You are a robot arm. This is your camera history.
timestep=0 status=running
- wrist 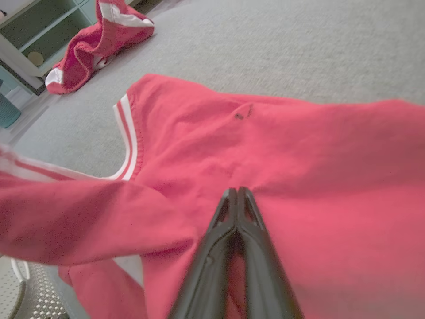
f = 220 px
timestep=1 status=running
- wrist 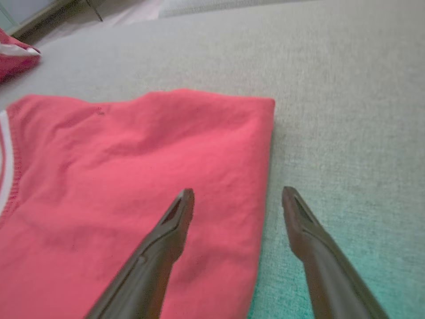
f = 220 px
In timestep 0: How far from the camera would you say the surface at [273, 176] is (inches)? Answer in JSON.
{"value_in": 4.0}
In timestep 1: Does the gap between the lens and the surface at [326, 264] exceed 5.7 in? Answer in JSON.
{"value": false}
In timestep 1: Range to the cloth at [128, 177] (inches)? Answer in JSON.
{"value_in": 5.2}
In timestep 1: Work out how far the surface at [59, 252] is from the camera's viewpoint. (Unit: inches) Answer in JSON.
{"value_in": 4.9}
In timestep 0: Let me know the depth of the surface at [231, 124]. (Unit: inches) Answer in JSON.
{"value_in": 4.8}
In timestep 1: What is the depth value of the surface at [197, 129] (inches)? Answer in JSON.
{"value_in": 5.5}
